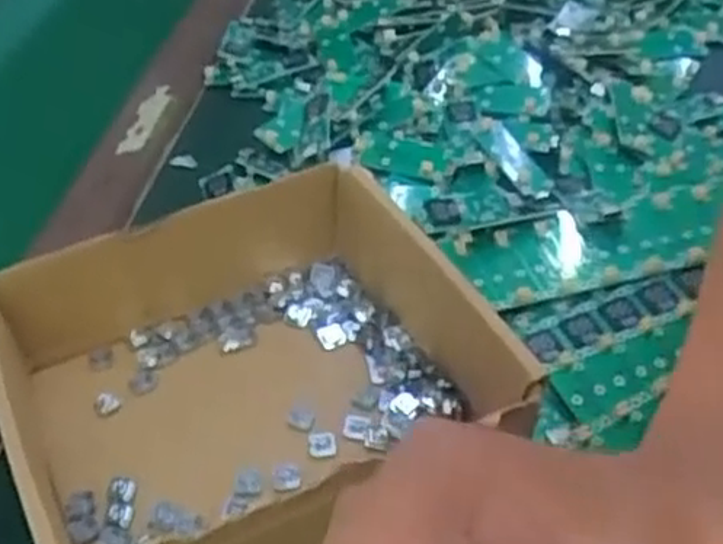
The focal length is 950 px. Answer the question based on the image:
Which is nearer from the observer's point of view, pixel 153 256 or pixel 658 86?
pixel 153 256

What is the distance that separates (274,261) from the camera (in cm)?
41.9

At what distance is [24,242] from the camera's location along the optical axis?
79.6 cm

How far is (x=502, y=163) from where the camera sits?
0.467m

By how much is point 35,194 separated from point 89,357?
45.4 cm

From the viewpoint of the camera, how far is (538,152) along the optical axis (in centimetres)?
47.6

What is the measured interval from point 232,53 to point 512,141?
0.179m

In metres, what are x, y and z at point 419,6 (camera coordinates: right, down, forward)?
(0.035, -0.157, 0.558)

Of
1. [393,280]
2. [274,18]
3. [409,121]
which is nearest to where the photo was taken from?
[393,280]

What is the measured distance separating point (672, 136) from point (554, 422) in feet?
0.619

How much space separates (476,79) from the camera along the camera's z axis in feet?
1.676

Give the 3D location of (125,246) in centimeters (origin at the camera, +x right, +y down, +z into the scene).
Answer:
(-9.4, -1.0, 37.4)

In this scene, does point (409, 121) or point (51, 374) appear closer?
point (51, 374)

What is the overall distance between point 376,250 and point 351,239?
0.061 feet

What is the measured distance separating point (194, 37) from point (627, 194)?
27.3 cm

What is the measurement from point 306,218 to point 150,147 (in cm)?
13.3

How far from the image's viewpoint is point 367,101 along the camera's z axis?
1.619 feet

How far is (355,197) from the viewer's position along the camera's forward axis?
397 mm

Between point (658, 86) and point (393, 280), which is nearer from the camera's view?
point (393, 280)

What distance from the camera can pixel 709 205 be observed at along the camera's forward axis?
1.445ft

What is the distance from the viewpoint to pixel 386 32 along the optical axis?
1.756ft

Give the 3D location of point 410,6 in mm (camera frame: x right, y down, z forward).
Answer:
(30, -158, 560)

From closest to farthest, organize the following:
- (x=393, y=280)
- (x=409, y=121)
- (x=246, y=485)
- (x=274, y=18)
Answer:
(x=246, y=485) → (x=393, y=280) → (x=409, y=121) → (x=274, y=18)
